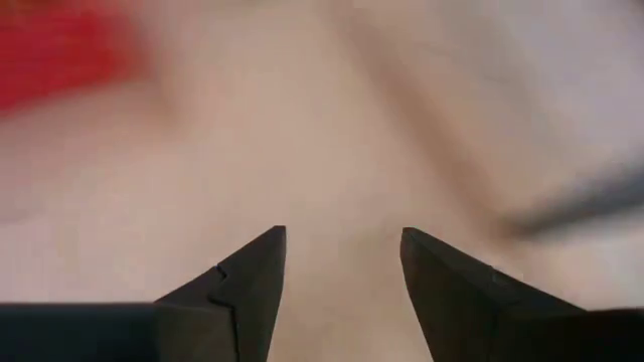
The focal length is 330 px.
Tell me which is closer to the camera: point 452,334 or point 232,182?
point 452,334

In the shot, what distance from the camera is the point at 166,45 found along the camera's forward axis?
0.202 meters

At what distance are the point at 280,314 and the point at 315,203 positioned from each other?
0.059 meters

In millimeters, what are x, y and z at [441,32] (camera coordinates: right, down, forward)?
(89, -109, 236)

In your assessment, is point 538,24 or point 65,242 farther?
point 538,24

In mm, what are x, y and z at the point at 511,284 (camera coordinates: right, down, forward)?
(40, 21, 67)

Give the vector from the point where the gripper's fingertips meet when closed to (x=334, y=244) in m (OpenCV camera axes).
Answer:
(-0.002, 0.014, 0.065)

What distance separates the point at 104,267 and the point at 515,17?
321mm

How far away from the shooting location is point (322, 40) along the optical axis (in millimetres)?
219

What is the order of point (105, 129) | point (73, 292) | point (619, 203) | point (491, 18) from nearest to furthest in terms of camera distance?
point (73, 292)
point (105, 129)
point (619, 203)
point (491, 18)

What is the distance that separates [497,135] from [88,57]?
10.05 inches

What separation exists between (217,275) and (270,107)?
14.3 centimetres

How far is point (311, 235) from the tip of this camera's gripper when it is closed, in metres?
0.067

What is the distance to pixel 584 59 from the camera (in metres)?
0.245

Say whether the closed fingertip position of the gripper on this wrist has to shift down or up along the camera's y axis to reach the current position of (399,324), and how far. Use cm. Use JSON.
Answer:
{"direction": "down", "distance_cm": 5.3}

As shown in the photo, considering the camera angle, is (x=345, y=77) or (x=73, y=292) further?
(x=345, y=77)

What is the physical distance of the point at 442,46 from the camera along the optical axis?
23.1 cm

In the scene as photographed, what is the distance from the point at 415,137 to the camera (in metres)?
0.203

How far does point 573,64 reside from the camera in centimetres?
24.2

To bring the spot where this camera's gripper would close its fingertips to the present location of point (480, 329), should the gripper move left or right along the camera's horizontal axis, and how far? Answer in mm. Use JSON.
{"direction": "right", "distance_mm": 21}

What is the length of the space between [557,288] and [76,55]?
12.04 inches

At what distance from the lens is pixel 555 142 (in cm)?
21.6

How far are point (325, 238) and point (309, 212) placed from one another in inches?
0.65

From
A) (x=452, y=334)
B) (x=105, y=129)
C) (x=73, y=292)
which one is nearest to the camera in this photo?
(x=452, y=334)

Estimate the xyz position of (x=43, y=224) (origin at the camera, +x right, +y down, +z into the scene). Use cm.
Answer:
(-13.4, 2.0, 15.9)

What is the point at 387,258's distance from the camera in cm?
17.5

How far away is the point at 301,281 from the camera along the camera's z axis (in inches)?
6.54
